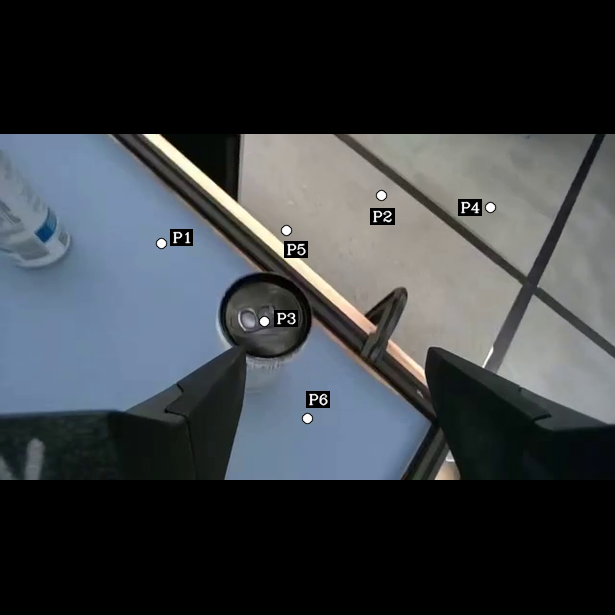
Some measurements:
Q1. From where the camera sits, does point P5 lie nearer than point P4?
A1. Yep

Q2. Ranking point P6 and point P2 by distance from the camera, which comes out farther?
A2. Point P2

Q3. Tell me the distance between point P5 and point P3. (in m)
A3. 1.288 meters

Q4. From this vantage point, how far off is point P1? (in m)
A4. 0.340 meters

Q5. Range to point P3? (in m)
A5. 0.177 meters

